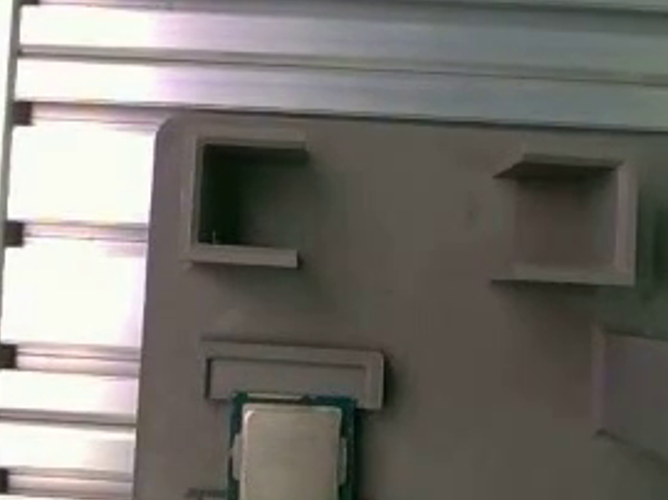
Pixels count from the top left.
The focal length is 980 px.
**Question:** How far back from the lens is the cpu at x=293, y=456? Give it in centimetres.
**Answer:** 29.6 cm

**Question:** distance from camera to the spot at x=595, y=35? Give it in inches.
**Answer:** 12.8 in

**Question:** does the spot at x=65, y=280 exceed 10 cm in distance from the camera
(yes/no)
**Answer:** yes

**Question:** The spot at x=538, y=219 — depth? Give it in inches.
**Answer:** 12.4 in

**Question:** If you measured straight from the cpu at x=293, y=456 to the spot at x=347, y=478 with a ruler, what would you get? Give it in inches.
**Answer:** 0.7 in

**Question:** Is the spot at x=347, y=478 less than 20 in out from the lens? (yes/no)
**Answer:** yes

